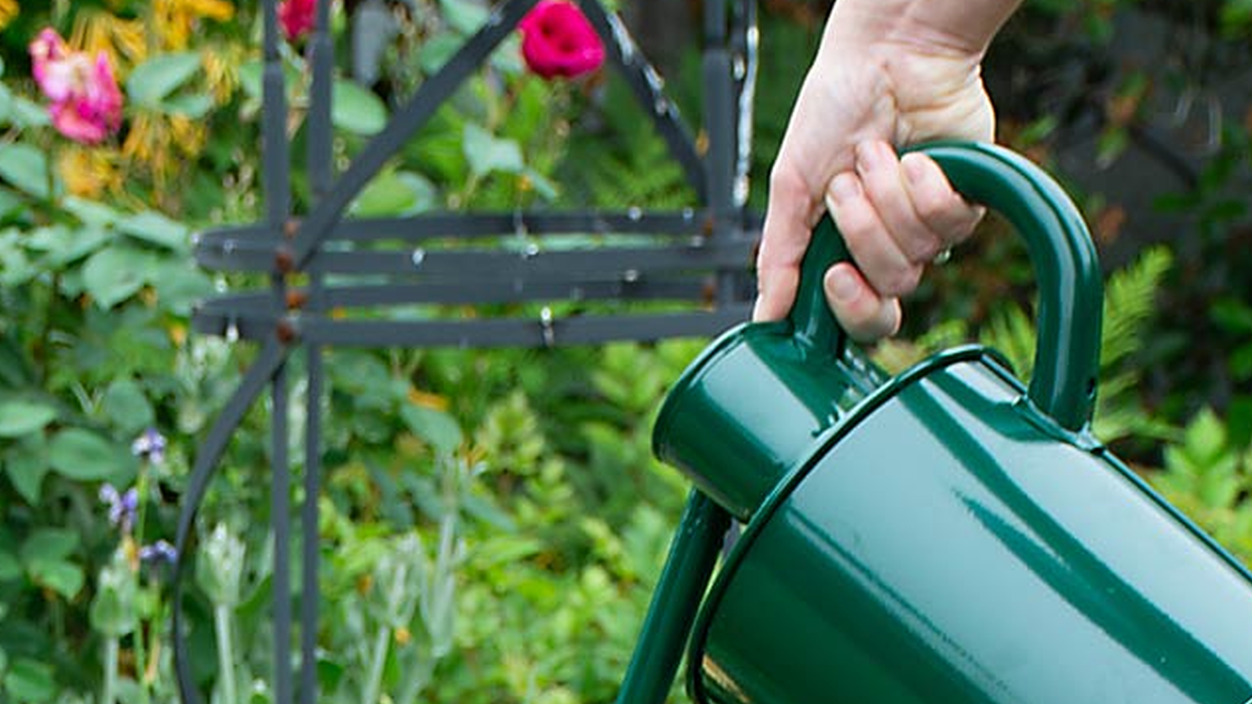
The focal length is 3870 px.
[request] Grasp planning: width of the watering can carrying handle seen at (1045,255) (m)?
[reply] About 0.12 m.
